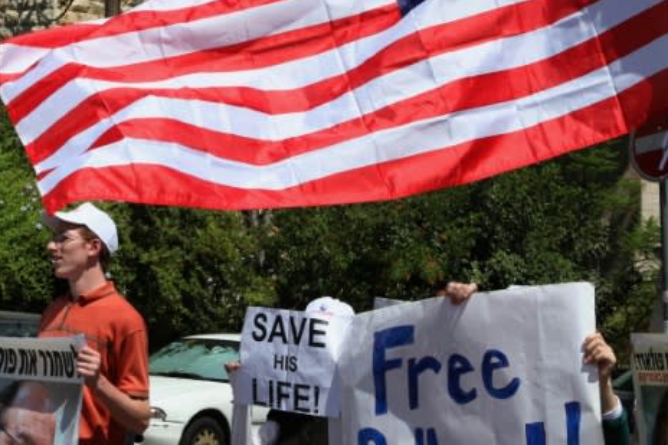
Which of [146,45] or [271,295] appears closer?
[146,45]

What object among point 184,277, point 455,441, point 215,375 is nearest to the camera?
point 455,441

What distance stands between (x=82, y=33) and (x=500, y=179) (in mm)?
16636

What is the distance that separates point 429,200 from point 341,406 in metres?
16.4

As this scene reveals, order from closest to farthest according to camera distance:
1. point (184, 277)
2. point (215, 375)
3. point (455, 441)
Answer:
1. point (455, 441)
2. point (215, 375)
3. point (184, 277)

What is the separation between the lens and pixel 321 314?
20.8 feet

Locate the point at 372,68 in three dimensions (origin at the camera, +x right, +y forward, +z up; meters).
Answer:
(0.13, 5.75, 0.54)

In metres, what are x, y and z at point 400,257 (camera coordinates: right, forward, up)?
(0.88, 21.49, -0.46)

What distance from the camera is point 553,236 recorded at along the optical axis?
2286cm

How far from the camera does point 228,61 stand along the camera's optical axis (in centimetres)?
593

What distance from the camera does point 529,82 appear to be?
554 centimetres

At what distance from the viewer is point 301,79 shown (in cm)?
583

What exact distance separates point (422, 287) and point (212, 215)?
299cm

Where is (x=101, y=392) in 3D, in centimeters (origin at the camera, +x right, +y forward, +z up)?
(-79, 547, -58)

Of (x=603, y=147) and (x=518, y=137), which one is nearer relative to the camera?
(x=518, y=137)

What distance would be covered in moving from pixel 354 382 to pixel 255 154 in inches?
34.2

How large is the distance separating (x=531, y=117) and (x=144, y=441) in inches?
444

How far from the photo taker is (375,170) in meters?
5.57

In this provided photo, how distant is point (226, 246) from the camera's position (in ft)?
70.6

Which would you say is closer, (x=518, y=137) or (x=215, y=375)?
(x=518, y=137)

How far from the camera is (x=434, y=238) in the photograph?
22.1m

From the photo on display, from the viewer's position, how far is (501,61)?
559 centimetres

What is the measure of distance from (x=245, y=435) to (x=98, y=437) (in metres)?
0.78
